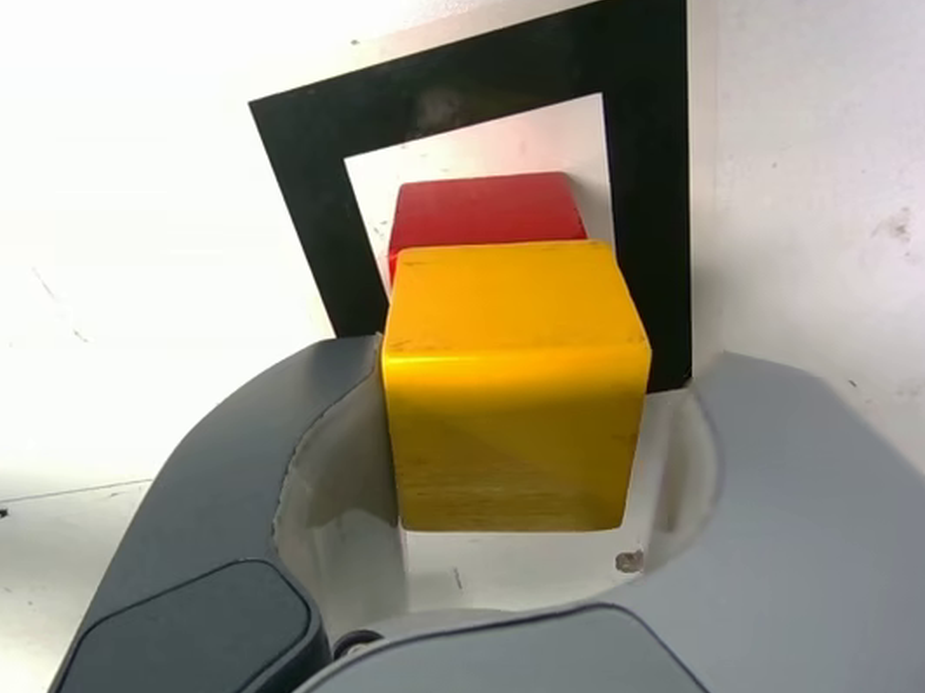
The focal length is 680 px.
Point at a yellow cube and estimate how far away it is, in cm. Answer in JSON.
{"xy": [515, 351], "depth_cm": 9.9}
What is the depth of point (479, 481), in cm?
11.2
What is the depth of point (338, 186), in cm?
17.0
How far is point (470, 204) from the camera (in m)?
0.152
